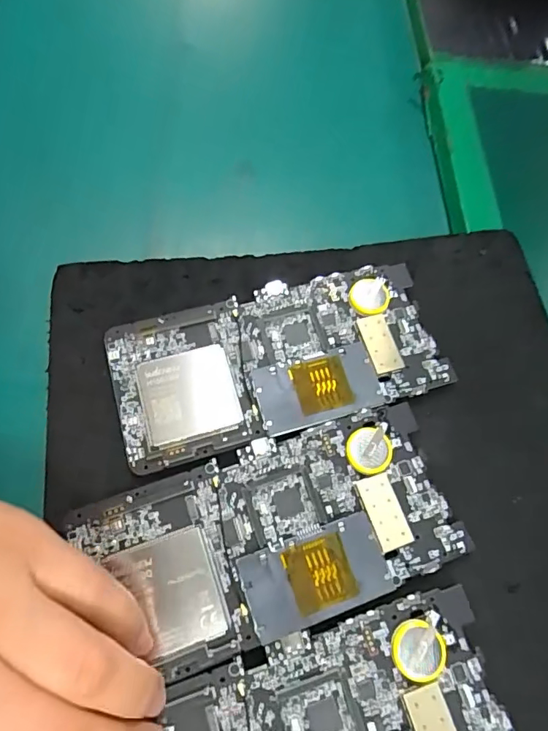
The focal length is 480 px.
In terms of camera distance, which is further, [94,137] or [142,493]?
[94,137]

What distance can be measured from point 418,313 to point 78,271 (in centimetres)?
17.6

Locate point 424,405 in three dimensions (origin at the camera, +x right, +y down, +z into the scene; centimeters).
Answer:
(7.1, 1.9, 22.6)

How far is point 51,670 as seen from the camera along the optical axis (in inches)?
5.30

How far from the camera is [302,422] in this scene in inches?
8.43

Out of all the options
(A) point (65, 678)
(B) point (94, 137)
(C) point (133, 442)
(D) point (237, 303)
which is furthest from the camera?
(B) point (94, 137)

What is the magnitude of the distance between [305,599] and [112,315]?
157mm

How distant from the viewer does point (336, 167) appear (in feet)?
1.758

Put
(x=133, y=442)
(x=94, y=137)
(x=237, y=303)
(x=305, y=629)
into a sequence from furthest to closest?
(x=94, y=137)
(x=237, y=303)
(x=133, y=442)
(x=305, y=629)

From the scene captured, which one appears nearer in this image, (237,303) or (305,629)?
(305,629)

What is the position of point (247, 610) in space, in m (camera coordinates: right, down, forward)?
(-0.010, 0.096, 0.187)

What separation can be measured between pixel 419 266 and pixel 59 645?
0.742 ft

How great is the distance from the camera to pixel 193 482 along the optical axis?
203mm

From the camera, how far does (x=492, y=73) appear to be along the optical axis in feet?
1.073

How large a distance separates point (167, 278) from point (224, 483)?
112 mm

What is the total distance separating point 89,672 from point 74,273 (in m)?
0.180

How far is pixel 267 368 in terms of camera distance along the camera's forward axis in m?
0.223

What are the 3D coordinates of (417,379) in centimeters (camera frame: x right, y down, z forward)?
(6.9, 0.7, 22.9)

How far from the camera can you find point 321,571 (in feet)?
0.630

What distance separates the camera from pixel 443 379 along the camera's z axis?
0.755 ft

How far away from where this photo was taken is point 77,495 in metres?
0.201

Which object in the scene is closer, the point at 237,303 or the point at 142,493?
the point at 142,493

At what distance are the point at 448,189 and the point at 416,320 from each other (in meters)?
0.153
